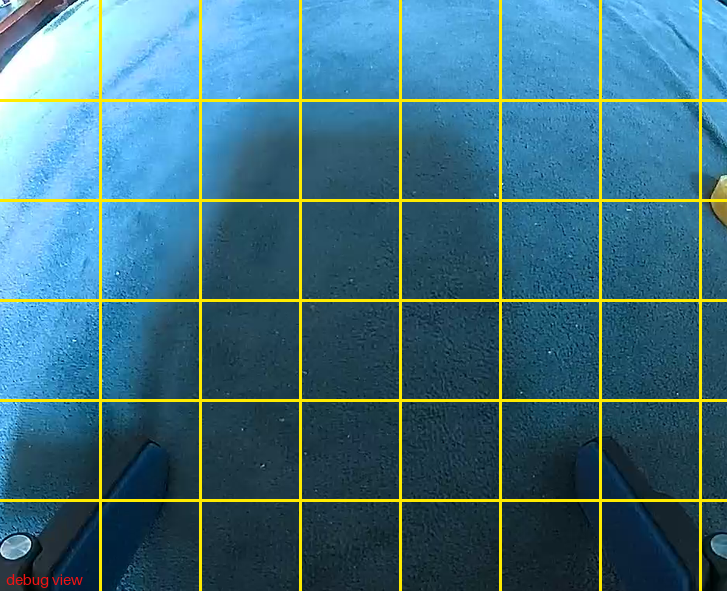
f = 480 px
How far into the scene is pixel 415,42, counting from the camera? 22.0cm
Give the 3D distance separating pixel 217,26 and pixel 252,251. 17.8cm
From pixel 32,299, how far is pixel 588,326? 17.5cm
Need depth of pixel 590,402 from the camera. 11.5cm
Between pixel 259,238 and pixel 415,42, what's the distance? 14.7cm
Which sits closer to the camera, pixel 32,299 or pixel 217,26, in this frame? Pixel 32,299
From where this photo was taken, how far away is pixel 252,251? 14.1cm
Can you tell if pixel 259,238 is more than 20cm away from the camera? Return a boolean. False
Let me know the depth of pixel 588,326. 12.8cm
